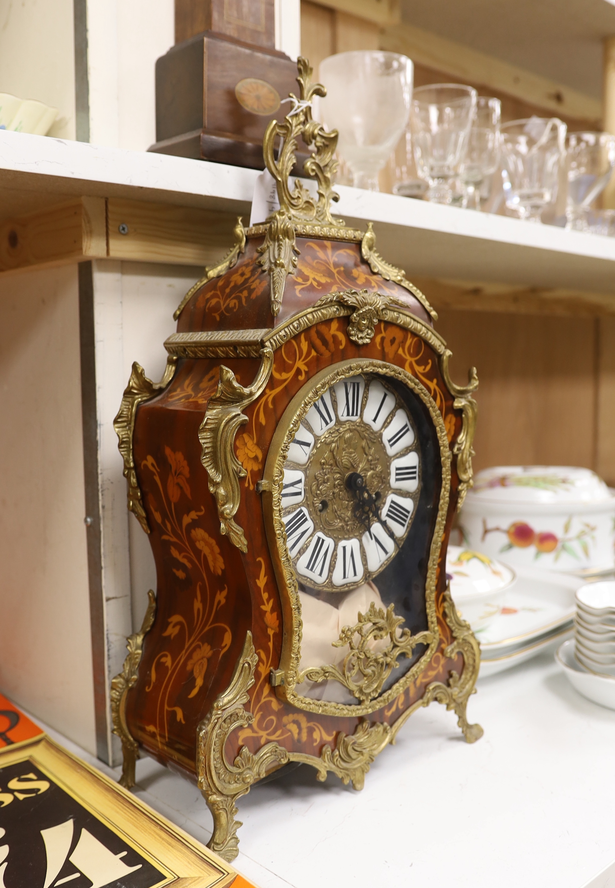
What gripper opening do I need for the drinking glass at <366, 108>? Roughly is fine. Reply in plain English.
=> The drinking glass at <366, 108>: about 0.07 m.
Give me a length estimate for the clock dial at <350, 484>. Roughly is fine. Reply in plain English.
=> Probably 0.16 m.
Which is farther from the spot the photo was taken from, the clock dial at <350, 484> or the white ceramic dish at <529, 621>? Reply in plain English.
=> The more distant is the white ceramic dish.
